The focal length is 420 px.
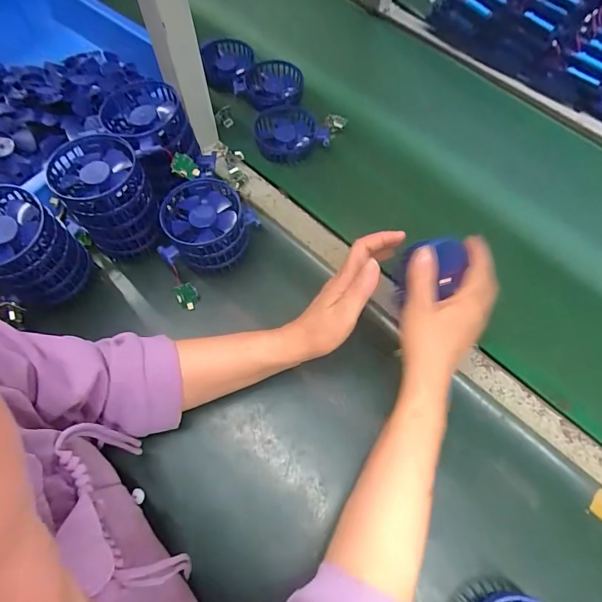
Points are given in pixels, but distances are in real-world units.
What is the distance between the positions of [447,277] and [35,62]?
65.8 centimetres

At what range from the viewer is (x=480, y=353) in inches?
18.63

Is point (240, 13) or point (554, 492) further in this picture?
point (240, 13)

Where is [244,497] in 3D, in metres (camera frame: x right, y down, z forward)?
(-0.057, 0.197, 0.418)

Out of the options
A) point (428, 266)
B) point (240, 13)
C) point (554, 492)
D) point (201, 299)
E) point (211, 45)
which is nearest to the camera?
point (428, 266)

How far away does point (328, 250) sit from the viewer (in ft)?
1.758

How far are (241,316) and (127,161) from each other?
0.700 ft

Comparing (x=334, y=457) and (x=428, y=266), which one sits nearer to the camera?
(x=428, y=266)

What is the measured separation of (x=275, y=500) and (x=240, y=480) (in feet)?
0.132

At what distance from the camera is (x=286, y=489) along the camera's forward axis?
1.377 feet

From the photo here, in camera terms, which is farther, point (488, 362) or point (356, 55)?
point (356, 55)

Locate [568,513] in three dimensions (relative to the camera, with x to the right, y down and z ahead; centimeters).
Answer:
(26.2, 20.7, 40.8)

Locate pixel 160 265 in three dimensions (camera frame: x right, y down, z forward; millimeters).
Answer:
(-175, -44, 521)

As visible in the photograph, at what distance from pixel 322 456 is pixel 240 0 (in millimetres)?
824

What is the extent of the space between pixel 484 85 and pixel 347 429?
0.532 meters

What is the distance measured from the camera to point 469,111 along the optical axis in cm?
60.7

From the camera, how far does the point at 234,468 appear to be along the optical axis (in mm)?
429

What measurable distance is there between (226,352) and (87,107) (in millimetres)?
362

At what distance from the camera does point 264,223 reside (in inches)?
20.90

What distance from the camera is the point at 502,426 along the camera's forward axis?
0.429m

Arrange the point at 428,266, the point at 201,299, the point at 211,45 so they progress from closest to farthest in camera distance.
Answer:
the point at 428,266 < the point at 201,299 < the point at 211,45

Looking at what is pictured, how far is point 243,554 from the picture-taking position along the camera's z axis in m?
0.394

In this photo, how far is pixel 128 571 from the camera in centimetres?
25.3
